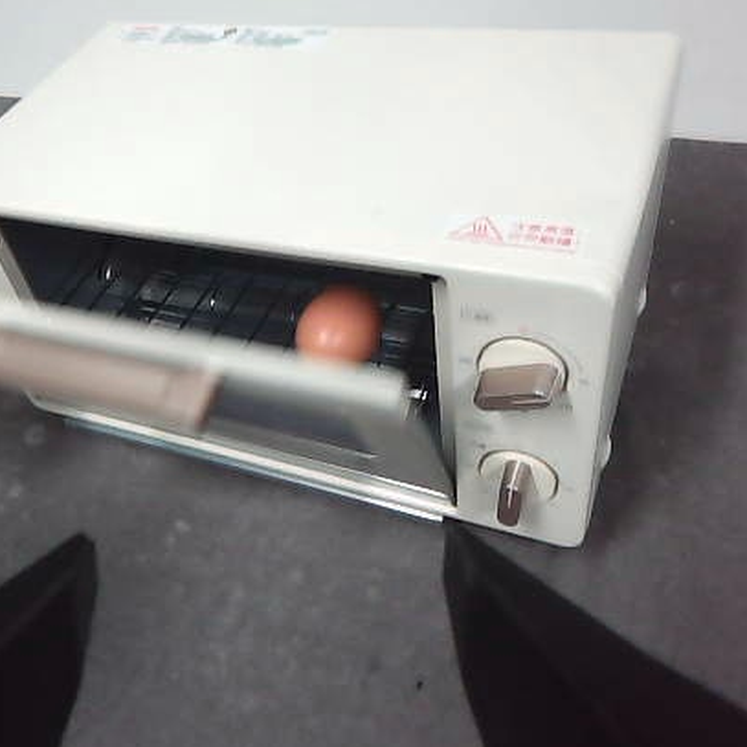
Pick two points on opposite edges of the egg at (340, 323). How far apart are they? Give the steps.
Real size ≈ 4.5 cm
Opposite edges: (299, 317), (379, 330)
Apparent size = √((379 − 299)² + (330 − 317)²) = 81 px
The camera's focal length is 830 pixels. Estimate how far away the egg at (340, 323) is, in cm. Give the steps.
Depth = focal length × real size ÷ apparent size = 830 × 4.5 ÷ 81 = 46.1 cm
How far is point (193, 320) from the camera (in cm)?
60.3
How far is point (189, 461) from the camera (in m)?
0.54
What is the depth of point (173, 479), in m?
0.53
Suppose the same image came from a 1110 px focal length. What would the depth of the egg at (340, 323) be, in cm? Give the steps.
Depth = focal length × real size ÷ apparent size = 1110 × 4.5 ÷ 81 = 61.7 cm
